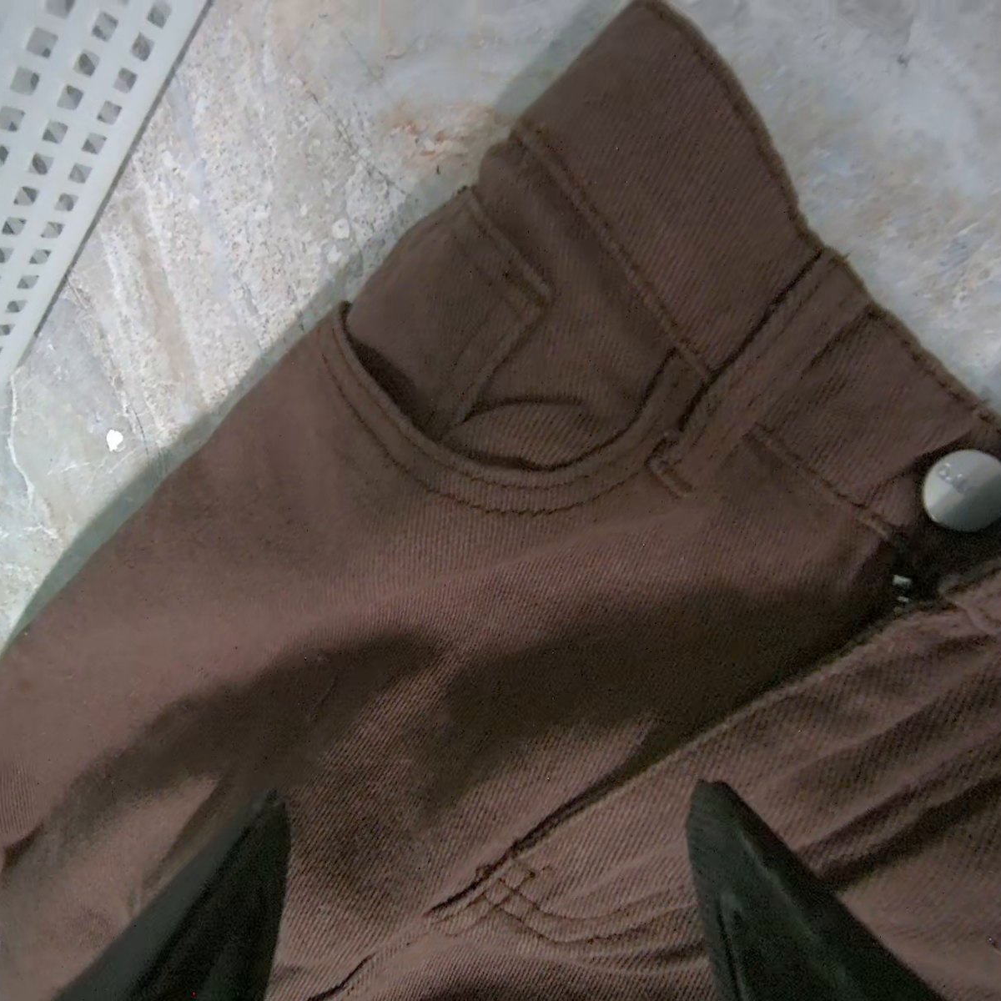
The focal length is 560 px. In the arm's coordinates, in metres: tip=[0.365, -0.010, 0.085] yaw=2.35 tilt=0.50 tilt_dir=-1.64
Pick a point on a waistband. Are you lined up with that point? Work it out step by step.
Waistband: pixel (730, 218)
Spot straight below the gripper: (551, 675)
Offset right in the image ≈ 0.038 m
Offset up in the image ≈ 0.100 m
Image right, in the arm's axes = (cos(yaw), sin(yaw)) = (cos(2.35), sin(2.35)) = (-0.703, 0.711)
Image up, in the arm's axes = (-sin(yaw), cos(yaw)) = (-0.711, -0.703)
Move = offset right · image right + offset up · image up = 0.038 · (-0.703, 0.711) + 0.100 · (-0.711, -0.703) = (-0.098, -0.043) m
Target = tip + move = (0.365, -0.010) + (-0.098, -0.043) = (0.267, -0.053) m
Length of the move = √((-0.098)² + (-0.043)²) = 0.107 m
Lined up (within 0.02 m)? 0.107 ≥ 0.02, so no
